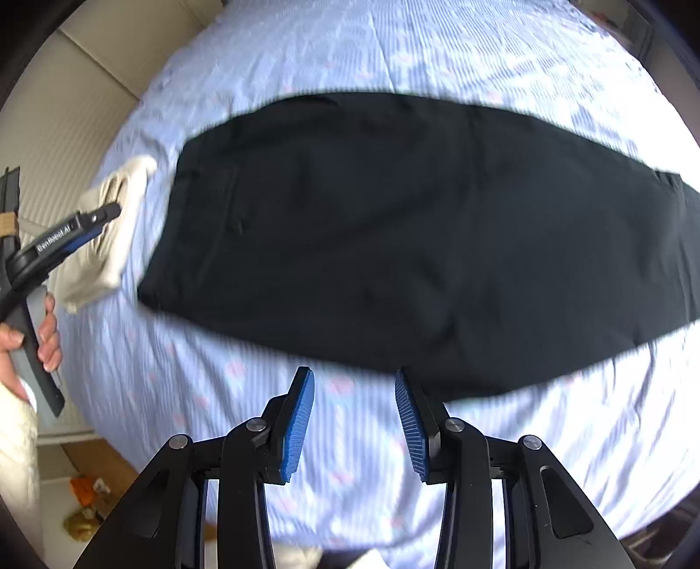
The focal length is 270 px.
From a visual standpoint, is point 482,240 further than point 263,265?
No

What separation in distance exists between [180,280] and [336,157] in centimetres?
19.5

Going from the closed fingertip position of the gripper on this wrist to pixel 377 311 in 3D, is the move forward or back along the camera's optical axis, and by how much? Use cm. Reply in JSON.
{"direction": "forward", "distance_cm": 6.1}

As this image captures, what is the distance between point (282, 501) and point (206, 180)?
0.349 metres

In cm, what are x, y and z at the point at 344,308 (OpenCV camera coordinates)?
(-0.6, 0.8, 19.6)

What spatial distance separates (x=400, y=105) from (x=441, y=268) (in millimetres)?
168

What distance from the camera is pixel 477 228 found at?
0.182 meters

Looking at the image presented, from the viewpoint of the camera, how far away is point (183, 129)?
1.045 ft

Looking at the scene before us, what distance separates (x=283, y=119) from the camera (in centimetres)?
23.1

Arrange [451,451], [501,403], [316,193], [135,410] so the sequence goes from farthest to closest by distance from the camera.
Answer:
[135,410], [316,193], [501,403], [451,451]

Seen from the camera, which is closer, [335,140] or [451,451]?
[451,451]

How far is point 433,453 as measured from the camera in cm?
6.5

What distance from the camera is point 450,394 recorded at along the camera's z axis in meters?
0.175

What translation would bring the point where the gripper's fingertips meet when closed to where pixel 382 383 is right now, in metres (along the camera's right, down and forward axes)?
(0.021, 0.028, 0.067)

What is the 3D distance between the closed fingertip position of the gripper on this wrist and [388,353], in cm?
6.2

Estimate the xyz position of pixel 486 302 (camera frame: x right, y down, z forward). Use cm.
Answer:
(9.6, 0.4, 17.6)

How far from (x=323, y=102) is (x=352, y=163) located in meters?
0.092

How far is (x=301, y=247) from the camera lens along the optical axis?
8.24 inches

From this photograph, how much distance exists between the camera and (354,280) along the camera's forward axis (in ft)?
0.643

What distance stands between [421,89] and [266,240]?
0.770ft

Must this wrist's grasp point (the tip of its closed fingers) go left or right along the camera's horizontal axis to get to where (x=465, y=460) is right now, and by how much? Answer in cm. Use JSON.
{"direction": "right", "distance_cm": 2.8}

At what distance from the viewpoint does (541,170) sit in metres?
0.175

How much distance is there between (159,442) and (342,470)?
0.252 m

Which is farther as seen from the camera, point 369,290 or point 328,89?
point 328,89

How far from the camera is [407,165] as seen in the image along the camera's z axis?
0.657 feet

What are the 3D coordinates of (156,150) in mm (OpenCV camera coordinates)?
(-356, -266, 333)

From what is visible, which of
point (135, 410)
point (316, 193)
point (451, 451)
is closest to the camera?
point (451, 451)
